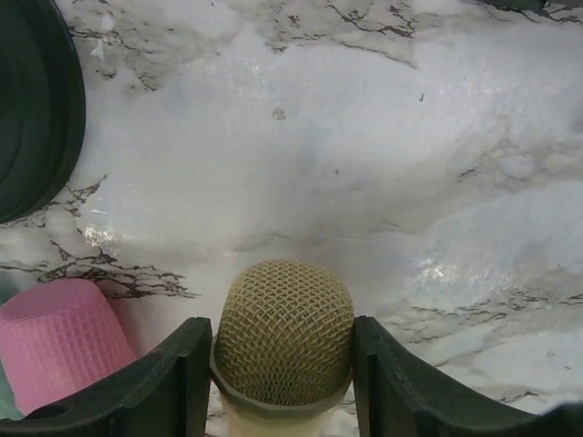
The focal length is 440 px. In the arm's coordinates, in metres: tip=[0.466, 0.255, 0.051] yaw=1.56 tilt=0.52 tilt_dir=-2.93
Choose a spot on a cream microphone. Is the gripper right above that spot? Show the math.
Cream microphone: pixel (280, 361)
Going straight down, the gripper lands at: (284, 326)
Offset right in the image ≈ 0.003 m
Offset up in the image ≈ 0.002 m
Image right, in the arm's axes = (cos(yaw), sin(yaw)) = (cos(1.56), sin(1.56)) = (0.011, 1.000)
Image up, in the arm's axes = (-sin(yaw), cos(yaw)) = (-1.000, 0.011)
Move = offset right * image right + offset up * image up = 0.003 * (0.011, 1.000) + 0.002 * (-1.000, 0.011) = (-0.002, 0.003) m
Target = tip + move = (0.466, 0.255) + (-0.002, 0.003) = (0.464, 0.258) m
Length of the move = sqrt((-0.002)^2 + 0.003^2) = 0.004 m
Lined up (within 0.02 m)? 0.004 < 0.02, so yes
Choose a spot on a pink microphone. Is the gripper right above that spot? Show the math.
Pink microphone: pixel (60, 338)
Going straight down, the gripper lands at: (284, 326)
Offset right in the image ≈ -0.078 m
Offset up in the image ≈ -0.005 m
Image right, in the arm's axes = (cos(yaw), sin(yaw)) = (cos(1.56), sin(1.56)) = (0.011, 1.000)
Image up, in the arm's axes = (-sin(yaw), cos(yaw)) = (-1.000, 0.011)
Move = offset right * image right + offset up * image up = -0.078 * (0.011, 1.000) + (-0.005) * (-1.000, 0.011) = (0.004, -0.078) m
Target = tip + move = (0.466, 0.255) + (0.004, -0.078) = (0.470, 0.177) m
Length of the move = sqrt(0.004^2 + (-0.078)^2) = 0.078 m
Lined up (within 0.02 m)? 0.078 >= 0.02, so no
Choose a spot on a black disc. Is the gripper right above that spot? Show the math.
Black disc: pixel (13, 88)
Going straight down, the gripper lands at: (284, 326)
Offset right in the image ≈ -0.091 m
Offset up in the image ≈ 0.077 m
Image right, in the arm's axes = (cos(yaw), sin(yaw)) = (cos(1.56), sin(1.56)) = (0.011, 1.000)
Image up, in the arm's axes = (-sin(yaw), cos(yaw)) = (-1.000, 0.011)
Move = offset right * image right + offset up * image up = -0.091 * (0.011, 1.000) + 0.077 * (-1.000, 0.011) = (-0.078, -0.090) m
Target = tip + move = (0.466, 0.255) + (-0.078, -0.090) = (0.388, 0.165) m
Length of the move = sqrt((-0.078)^2 + (-0.090)^2) = 0.119 m
Lined up (within 0.02 m)? 0.119 >= 0.02, so no
